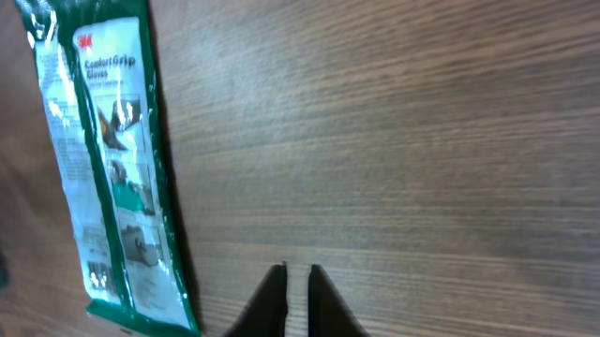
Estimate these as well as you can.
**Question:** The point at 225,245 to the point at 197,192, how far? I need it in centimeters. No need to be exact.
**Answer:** 4cm.

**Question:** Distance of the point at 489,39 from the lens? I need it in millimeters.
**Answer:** 120mm.

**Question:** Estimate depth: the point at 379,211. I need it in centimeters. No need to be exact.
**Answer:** 16cm.

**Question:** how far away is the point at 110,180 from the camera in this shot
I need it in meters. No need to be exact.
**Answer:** 0.24m.

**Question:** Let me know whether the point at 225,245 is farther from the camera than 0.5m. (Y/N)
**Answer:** N.

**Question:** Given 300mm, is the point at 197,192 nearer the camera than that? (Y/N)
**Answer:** Y.

